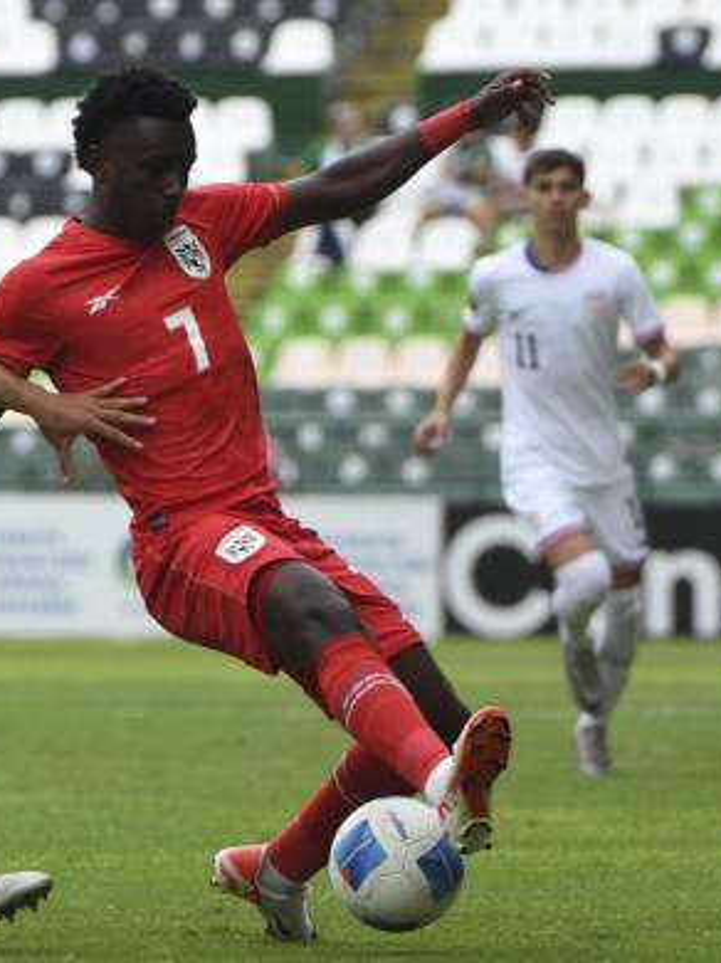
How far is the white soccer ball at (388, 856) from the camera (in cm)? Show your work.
Endpoints: (328, 864), (465, 864)
True span: about 28.7 cm
Apparent span = 465 - 328 = 137 px
Focal length: about 6360 px
Distance from the camera = focal length * true span / apparent span = 6360 * 28.7 / 137 = 1332.4 cm
